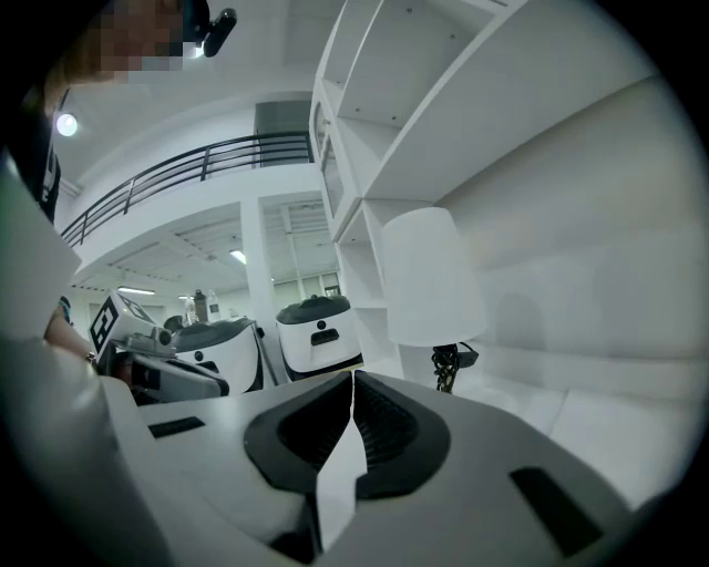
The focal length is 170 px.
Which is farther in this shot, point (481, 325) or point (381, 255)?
point (381, 255)

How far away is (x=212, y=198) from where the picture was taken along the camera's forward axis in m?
1.541

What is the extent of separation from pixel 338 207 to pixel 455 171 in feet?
1.106

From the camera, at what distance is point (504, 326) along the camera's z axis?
0.323 meters

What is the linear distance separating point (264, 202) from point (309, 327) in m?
1.803

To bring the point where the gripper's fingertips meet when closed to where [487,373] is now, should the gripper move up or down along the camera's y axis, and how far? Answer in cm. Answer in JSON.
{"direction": "down", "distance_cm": 19.2}

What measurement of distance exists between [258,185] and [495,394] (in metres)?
2.539

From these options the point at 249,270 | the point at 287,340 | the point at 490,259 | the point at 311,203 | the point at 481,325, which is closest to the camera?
the point at 481,325

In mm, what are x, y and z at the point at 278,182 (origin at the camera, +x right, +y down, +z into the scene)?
(-952, -1251, 1792)

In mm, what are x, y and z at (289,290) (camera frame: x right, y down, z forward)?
(-1556, 190, 3815)

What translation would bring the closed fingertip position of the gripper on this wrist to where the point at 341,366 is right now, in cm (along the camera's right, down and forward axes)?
(-7.4, 44.8, 83.7)

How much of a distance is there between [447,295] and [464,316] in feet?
0.105

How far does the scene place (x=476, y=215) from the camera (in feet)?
1.152

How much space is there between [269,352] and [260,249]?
1032mm

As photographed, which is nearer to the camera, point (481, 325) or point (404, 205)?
point (481, 325)

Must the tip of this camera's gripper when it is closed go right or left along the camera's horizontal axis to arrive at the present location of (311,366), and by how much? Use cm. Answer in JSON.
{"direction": "left", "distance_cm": 24.3}

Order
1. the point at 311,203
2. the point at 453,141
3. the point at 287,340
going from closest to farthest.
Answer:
1. the point at 453,141
2. the point at 287,340
3. the point at 311,203

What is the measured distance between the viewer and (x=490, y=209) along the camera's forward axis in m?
0.313

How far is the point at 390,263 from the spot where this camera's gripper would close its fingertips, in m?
0.155

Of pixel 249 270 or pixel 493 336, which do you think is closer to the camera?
pixel 493 336

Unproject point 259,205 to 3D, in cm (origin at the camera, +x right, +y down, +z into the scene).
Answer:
(-113.4, -91.9, 172.9)

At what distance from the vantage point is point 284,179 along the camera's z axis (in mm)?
1813

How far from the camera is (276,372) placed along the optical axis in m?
1.271

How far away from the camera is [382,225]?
0.366 metres

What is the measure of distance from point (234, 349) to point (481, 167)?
4.009 feet

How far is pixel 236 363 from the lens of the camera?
73.7 centimetres

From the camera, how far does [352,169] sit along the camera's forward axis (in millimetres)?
363
